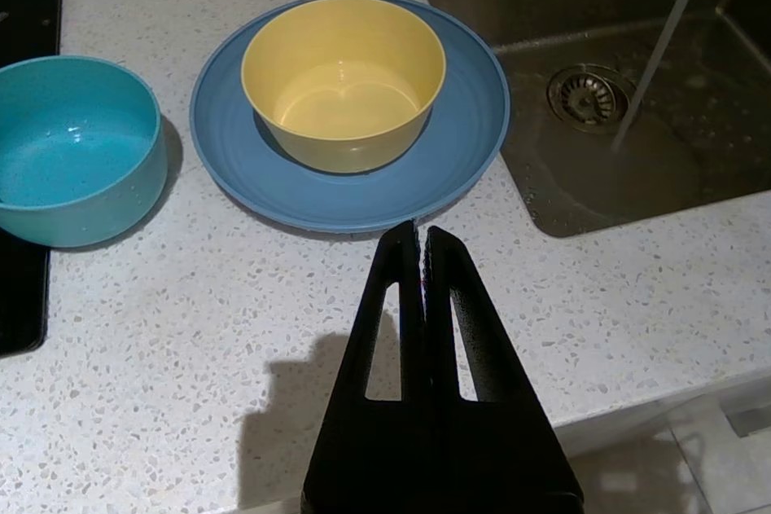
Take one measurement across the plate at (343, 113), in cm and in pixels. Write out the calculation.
True size ~ 20.2 cm
Endpoints: (190, 113), (508, 113)
Size in pixels = 508 - 190 = 318 px
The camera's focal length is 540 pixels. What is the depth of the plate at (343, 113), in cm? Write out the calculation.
Distance from the camera = focal length * true size / size in pixels = 540 * 20.2 / 318 = 34.3 cm
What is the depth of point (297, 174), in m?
0.347
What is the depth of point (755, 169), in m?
0.593
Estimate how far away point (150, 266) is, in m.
0.324
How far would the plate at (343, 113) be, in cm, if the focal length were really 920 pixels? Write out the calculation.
Distance from the camera = focal length * true size / size in pixels = 920 * 20.2 / 318 = 58.4 cm
